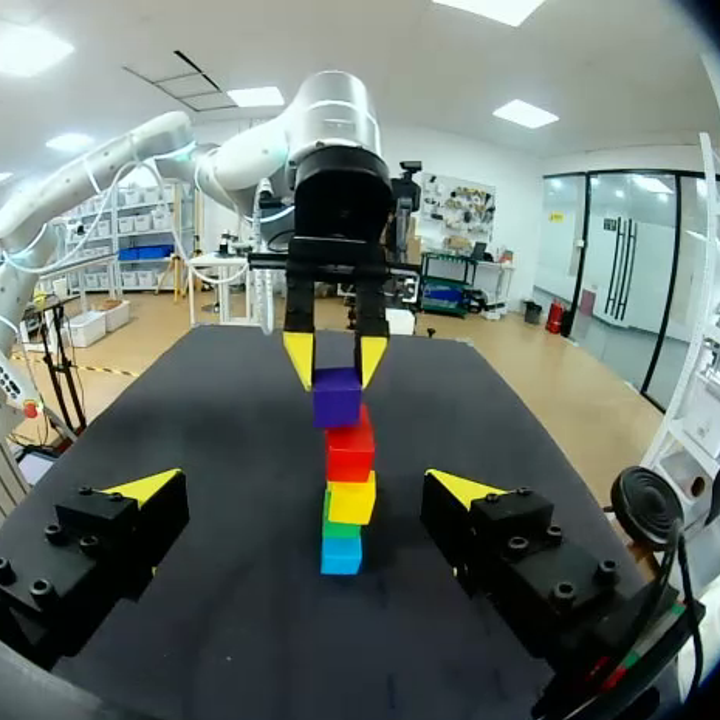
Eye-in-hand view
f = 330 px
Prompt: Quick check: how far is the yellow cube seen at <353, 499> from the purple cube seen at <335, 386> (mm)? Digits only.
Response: 79

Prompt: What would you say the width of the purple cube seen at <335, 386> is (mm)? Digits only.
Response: 31

